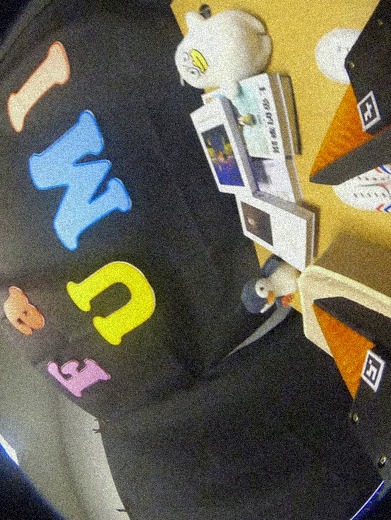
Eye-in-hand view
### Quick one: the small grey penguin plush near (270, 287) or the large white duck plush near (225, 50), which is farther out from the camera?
the small grey penguin plush

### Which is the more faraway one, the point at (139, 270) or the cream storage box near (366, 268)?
It's the point at (139, 270).

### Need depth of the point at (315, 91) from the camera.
Maybe 25.9 cm.

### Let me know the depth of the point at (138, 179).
Estimated at 66.9 cm.

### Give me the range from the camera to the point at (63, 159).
Maybe 53.8 cm.

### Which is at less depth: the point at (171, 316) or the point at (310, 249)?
The point at (310, 249) is nearer.

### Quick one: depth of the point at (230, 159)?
About 48.9 cm.

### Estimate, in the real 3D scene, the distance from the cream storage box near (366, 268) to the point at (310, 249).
Roughly 18.7 cm.

